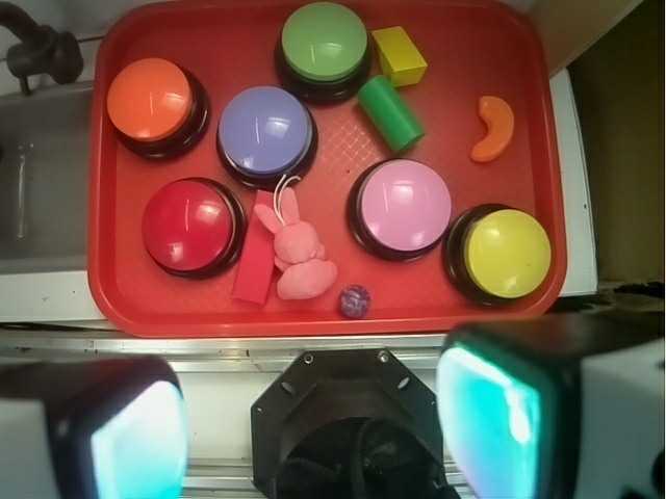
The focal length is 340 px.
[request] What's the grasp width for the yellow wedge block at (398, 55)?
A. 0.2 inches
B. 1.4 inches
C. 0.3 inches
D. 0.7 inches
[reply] B.
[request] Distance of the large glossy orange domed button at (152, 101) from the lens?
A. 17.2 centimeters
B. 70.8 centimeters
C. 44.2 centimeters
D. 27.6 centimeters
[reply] D.
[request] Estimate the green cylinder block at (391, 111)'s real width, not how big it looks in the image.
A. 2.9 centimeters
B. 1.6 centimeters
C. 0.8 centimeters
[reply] A.
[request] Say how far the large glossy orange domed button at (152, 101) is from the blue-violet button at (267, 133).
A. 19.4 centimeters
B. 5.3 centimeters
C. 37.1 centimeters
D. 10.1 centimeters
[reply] D.
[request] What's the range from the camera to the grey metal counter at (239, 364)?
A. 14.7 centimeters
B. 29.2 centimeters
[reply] B.
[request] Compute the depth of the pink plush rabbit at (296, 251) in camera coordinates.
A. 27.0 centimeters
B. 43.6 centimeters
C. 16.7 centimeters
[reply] A.
